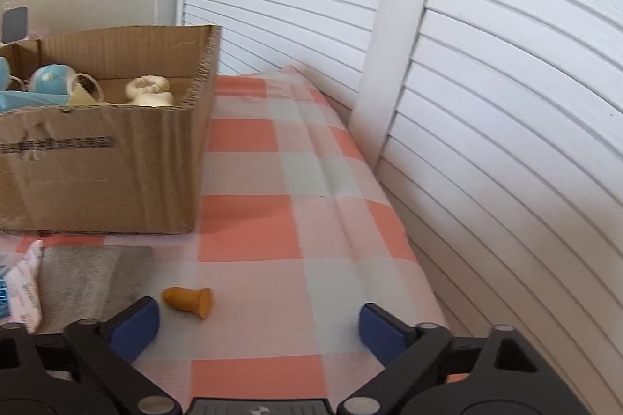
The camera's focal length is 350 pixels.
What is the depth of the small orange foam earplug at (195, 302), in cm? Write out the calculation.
Physical size ~ 2.3 cm
Edge pixels: (164, 301), (213, 303)
Size in the image = sqrt((213 - 164)**2 + (303 - 301)**2) = 49 px
Depth = focal length * physical size / size in the image = 350 * 2.3 / 49 = 16.4 cm
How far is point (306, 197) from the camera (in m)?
0.231
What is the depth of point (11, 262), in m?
0.166
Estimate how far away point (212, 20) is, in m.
0.669
